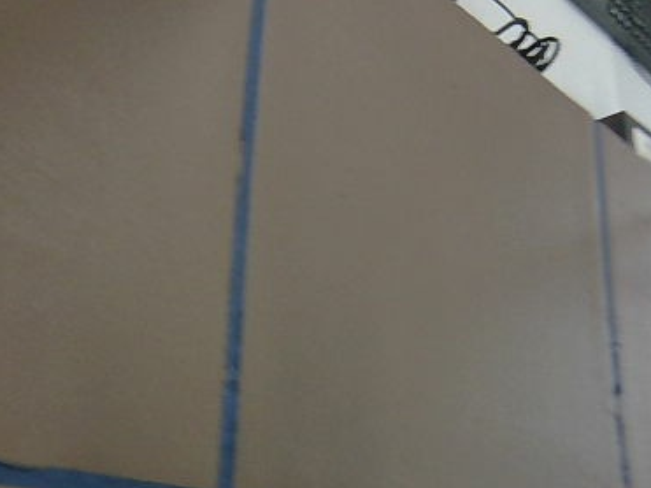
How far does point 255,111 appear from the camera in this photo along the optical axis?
471 millimetres

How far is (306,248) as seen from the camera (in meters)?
0.48

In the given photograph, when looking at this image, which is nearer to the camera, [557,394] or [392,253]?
[392,253]

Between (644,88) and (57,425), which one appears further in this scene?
(644,88)

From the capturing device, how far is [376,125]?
55.5cm

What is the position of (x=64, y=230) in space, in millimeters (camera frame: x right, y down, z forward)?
(-116, -6, 363)

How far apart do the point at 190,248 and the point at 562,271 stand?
15.95 inches

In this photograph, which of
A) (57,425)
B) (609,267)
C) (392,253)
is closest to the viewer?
(57,425)

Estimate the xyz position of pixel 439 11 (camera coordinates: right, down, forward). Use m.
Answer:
(0.090, -0.183, 0.654)

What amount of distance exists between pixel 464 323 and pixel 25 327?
329 mm

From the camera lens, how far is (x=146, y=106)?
0.41 metres

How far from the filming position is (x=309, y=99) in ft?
1.67

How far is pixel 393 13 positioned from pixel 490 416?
30.0 centimetres

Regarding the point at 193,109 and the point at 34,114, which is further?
the point at 193,109

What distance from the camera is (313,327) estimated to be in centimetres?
46.5

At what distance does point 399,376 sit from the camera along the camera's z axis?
51.1cm

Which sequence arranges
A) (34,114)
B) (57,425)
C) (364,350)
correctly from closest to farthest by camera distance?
1. (57,425)
2. (34,114)
3. (364,350)

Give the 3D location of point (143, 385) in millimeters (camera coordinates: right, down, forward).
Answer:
(-84, 65, 373)

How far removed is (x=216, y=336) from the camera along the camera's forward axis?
1.351 feet

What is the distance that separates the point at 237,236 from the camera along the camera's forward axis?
438 mm

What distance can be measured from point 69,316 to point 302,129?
0.661ft

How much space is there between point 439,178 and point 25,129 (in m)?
0.32

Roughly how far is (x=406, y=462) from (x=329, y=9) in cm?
29.7
